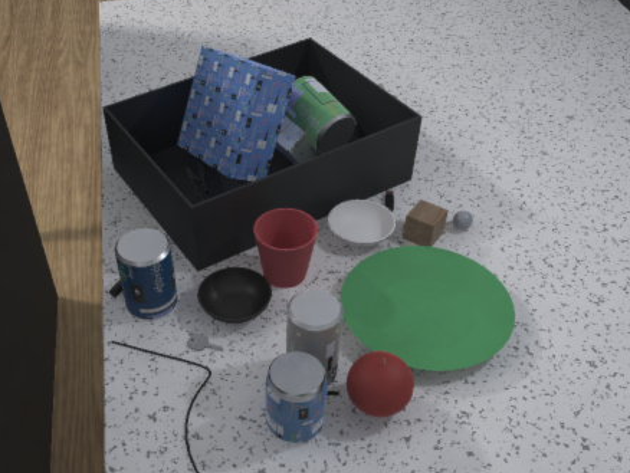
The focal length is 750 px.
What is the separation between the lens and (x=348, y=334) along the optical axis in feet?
3.328

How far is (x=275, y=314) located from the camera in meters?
1.036

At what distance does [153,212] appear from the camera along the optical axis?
3.837 ft

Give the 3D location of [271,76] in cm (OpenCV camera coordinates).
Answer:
(-6.4, -22.8, 110.3)

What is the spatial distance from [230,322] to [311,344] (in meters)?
0.157

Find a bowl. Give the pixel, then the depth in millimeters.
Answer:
(361,222), 1182 millimeters

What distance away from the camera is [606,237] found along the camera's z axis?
3.874ft

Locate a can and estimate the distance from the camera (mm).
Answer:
[315,327], 861 mm

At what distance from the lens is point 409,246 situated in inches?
43.91

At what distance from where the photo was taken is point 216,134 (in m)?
1.169

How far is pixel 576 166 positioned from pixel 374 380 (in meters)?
0.632

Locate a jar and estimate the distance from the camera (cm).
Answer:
(295, 396), 81.9 cm

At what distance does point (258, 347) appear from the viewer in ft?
3.246

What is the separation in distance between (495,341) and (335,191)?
0.339m

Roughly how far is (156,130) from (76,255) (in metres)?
1.322

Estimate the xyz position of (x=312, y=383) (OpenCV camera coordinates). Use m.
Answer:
(-0.002, 0.163, 0.832)

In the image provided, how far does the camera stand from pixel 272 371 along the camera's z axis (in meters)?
0.841

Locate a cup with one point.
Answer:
(285, 235)
